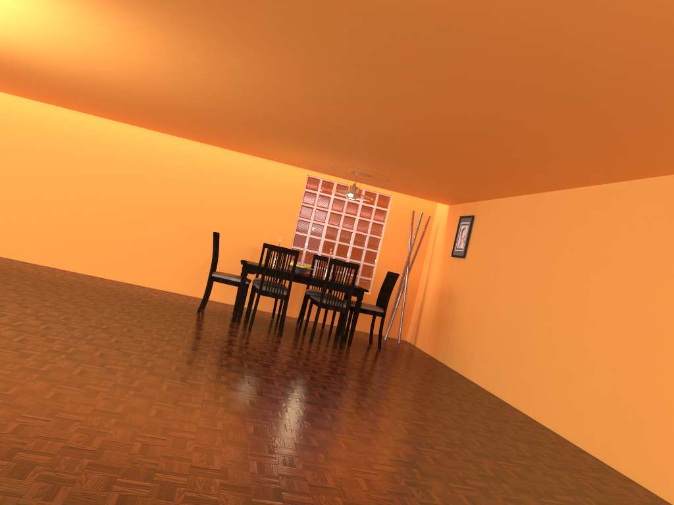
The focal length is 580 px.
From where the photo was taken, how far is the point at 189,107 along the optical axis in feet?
15.1

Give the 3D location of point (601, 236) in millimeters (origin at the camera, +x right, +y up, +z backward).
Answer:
(1763, 108, -3895)

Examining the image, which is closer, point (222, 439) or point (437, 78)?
point (222, 439)

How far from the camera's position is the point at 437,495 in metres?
2.27

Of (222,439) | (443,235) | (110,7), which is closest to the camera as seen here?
(222,439)

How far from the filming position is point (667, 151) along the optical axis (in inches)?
117

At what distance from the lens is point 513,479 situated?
2.68 m

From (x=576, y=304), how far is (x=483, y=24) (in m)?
2.54

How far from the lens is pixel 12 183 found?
21.2 feet

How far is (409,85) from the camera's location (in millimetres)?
2844

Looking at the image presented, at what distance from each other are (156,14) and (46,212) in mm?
4600

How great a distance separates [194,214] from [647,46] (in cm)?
558

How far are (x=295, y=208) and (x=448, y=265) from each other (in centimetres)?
193

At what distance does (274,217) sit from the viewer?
22.8 ft

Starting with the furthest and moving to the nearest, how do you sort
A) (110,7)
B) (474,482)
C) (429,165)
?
1. (429,165)
2. (110,7)
3. (474,482)

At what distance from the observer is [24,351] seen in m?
2.96

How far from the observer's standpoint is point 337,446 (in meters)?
2.58

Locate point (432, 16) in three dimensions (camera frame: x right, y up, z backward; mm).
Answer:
(335, 828, -2042)

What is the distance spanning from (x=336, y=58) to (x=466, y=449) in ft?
6.73

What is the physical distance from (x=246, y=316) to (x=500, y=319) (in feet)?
8.40

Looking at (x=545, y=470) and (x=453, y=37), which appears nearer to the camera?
(x=453, y=37)

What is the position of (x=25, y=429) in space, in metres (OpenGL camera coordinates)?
(-1.07, -0.61, -2.01)
